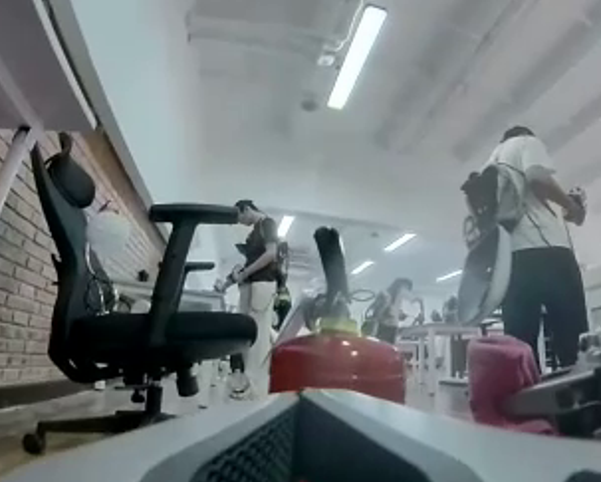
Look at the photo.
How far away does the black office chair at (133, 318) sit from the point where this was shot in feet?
About 2.2 ft.

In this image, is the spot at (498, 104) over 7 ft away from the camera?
Yep.

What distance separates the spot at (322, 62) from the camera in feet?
About 8.4 ft.

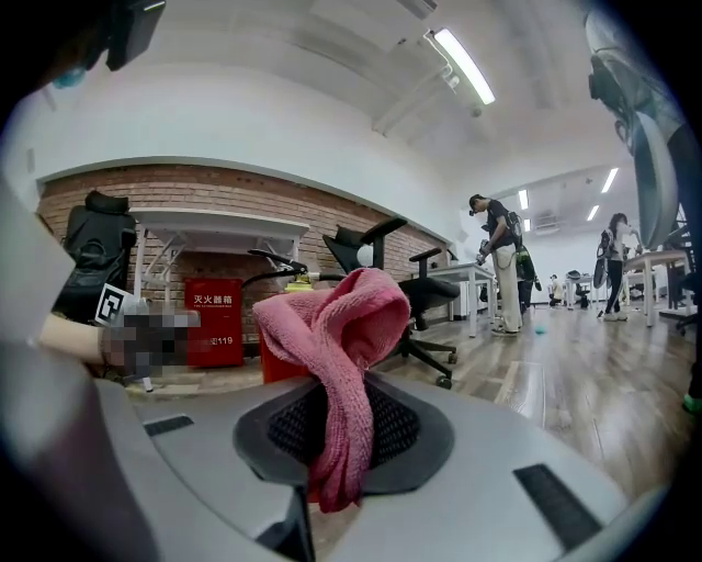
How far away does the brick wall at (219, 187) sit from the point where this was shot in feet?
About 3.2 ft.

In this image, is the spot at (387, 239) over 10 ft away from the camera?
Nope.

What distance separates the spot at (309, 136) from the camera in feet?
About 4.3 ft.

